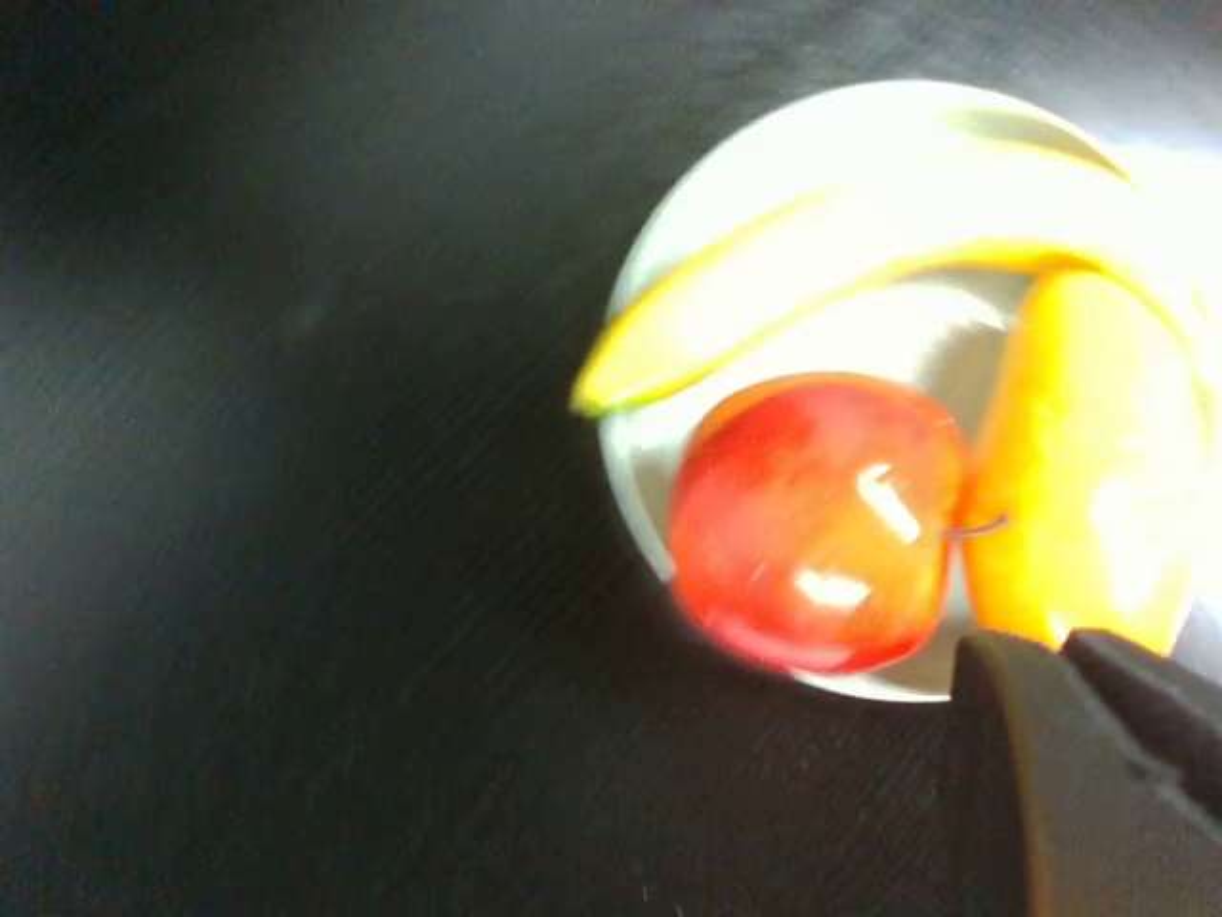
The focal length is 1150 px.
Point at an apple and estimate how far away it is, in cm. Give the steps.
Pixel: (820, 522)
Endpoints: (787, 672), (835, 374)
Apparent size = √((835 − 787)² + (672 − 374)²) = 302 px
Physical size ≈ 7.7 cm
Distance from the camera = focal length × physical size ÷ apparent size = 1150 × 7.7 ÷ 302 = 29.3 cm
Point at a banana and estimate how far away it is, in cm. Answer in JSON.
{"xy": [821, 268], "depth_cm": 34.8}
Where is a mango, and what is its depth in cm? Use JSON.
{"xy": [1079, 480], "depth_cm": 29.9}
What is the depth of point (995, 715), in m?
0.098
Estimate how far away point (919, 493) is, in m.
0.283
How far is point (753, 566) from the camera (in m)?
0.279
